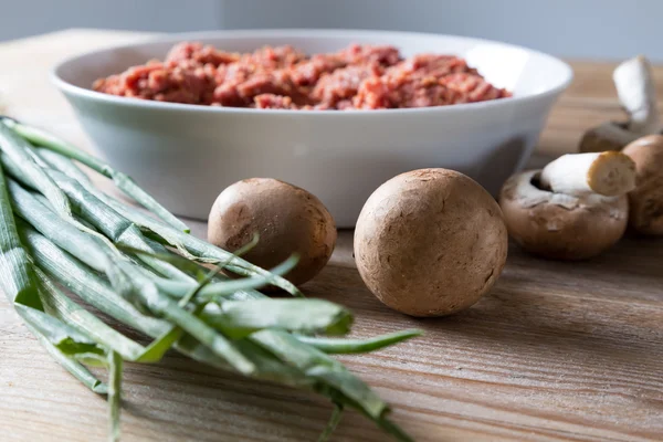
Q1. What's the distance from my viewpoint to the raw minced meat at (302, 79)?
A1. 60 cm

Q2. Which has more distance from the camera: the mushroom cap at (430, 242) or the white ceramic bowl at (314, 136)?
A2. the white ceramic bowl

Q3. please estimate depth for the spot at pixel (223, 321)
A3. 37 cm

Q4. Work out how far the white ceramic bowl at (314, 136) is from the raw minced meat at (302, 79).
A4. 10 cm

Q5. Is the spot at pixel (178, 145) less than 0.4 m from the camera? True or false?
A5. false

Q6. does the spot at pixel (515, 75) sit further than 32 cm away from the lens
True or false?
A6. true

